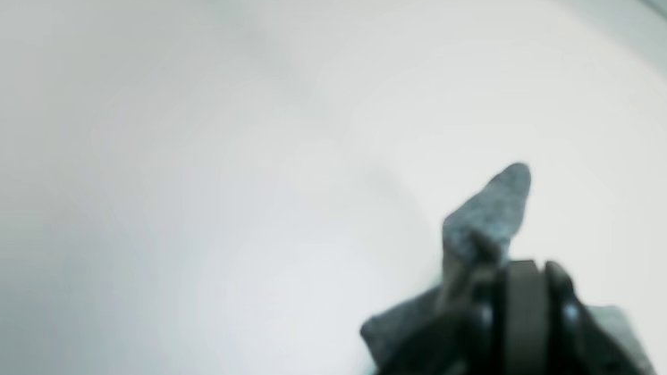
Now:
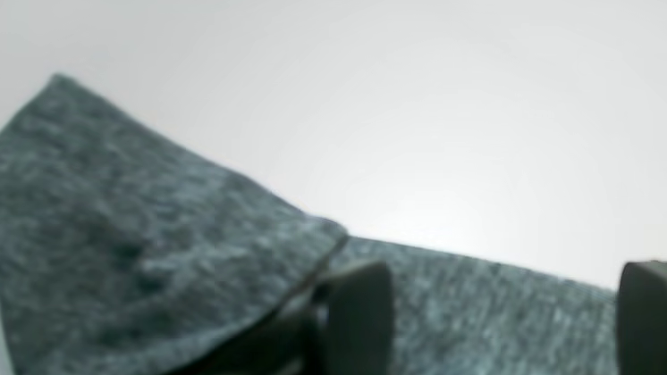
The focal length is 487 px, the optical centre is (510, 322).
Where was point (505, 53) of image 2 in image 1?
[398, 223]
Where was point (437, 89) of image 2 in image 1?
[326, 246]
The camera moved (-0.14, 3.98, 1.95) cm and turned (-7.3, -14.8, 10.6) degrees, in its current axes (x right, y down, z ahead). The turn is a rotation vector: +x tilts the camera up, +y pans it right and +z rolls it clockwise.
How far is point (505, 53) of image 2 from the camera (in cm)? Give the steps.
Same point in image 1: (398, 223)
Lens distortion: small
With the camera's turn undone = (398, 223) rotated by (7.3, 14.8, -10.6) degrees = (502, 171)
Shift in y = 171 - 53 = 118 px
Pixels from centre = 171 - 322 = -151 px
Depth = (focal length × move down - pixels from centre × move ahead) / shift = (487 × 3.98 - (-151) × 1.95) / 118 = (1938.26 - (-294.45)) / 118 = 2232.71 / 118 = 18.9 cm
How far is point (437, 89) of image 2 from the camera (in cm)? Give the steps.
Same point in image 1: (326, 246)
Lens distortion: small
With the camera's turn undone = (326, 246) rotated by (7.3, 14.8, -10.6) degrees = (441, 211)
Shift in y = 211 - 89 = 122 px
Pixels from centre = 211 - 322 = -111 px
Depth = (focal length × move down - pixels from centre × move ahead) / shift = (487 × 3.98 - (-111) × 1.95) / 122 = (1938.26 - (-216.45)) / 122 = 2154.71 / 122 = 17.7 cm
